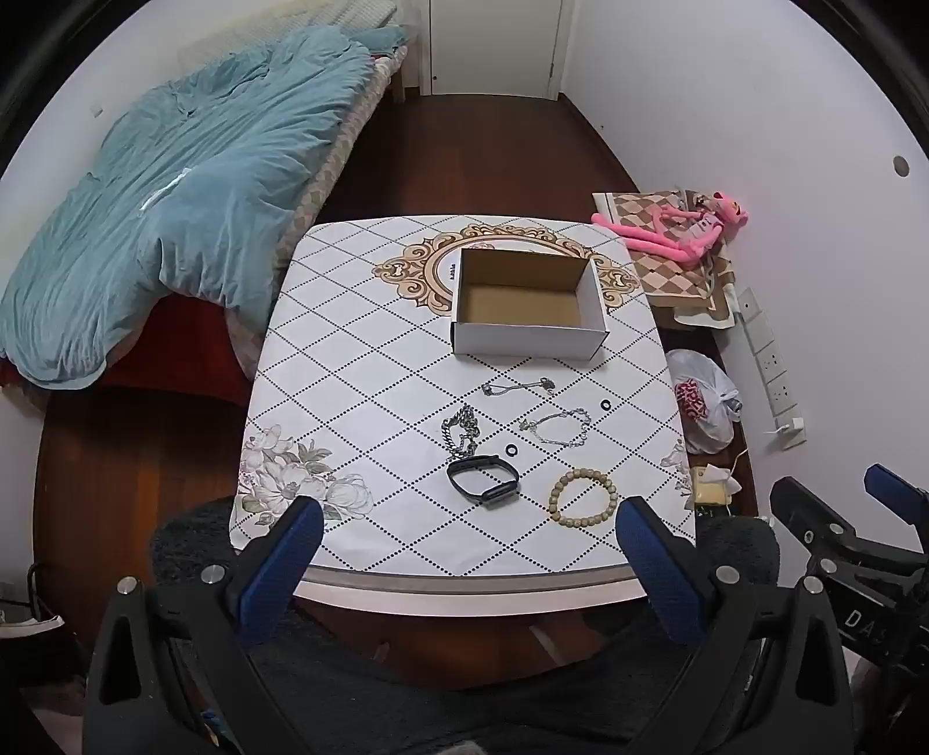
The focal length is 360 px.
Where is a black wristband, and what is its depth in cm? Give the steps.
Location: (475, 462)
Edges: (479, 456), (489, 502)
Apparent size = √((489 − 479)² + (502 − 456)²) = 47 px
Actual size ≈ 5.2 cm
Distance from the camera = focal length × actual size ÷ apparent size = 360 × 5.2 ÷ 47 = 39.8 cm
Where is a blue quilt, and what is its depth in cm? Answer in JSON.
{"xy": [201, 190], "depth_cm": 36.5}
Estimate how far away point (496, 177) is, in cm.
130.8
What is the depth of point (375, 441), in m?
0.396
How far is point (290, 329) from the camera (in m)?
0.453
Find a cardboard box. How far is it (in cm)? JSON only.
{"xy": [514, 302], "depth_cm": 47.6}
